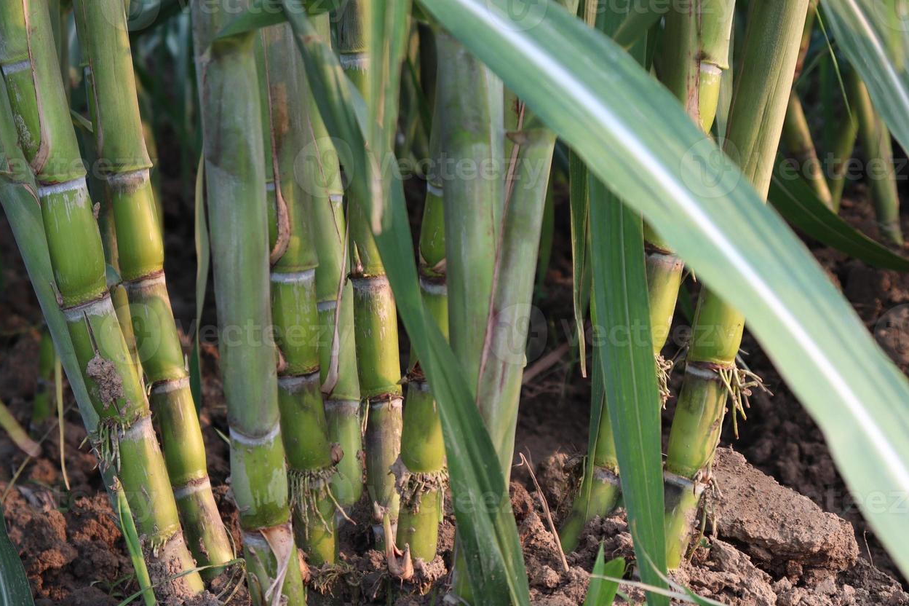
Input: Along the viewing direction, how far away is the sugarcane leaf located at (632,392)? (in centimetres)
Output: 89.9
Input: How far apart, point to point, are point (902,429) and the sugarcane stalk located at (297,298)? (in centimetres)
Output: 42.3
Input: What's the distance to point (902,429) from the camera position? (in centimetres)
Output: 71.1
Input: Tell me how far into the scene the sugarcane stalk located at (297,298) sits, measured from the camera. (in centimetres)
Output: 97.9
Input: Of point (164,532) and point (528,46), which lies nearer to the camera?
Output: point (528,46)
